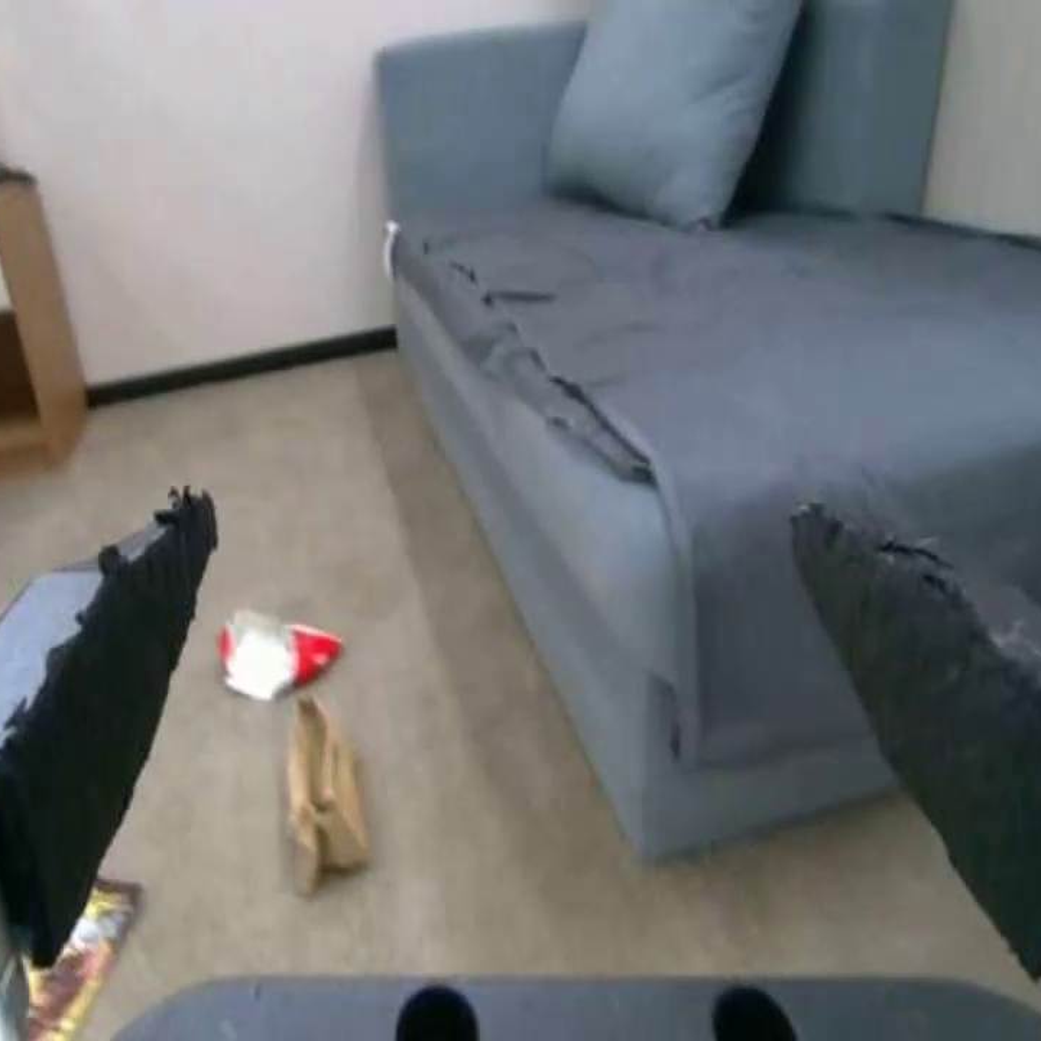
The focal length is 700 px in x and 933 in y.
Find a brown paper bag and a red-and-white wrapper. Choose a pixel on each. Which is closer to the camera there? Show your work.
Brown paper bag: at (323, 764), depth ≈ 75.5 cm
Red-and-white wrapper: at (269, 655), depth ≈ 92.8 cm
Depths: 75.5 < 92.8
Closer to the camera: brown paper bag
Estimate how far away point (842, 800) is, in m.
0.694
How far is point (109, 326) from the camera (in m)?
1.786
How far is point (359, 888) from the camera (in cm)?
69.1
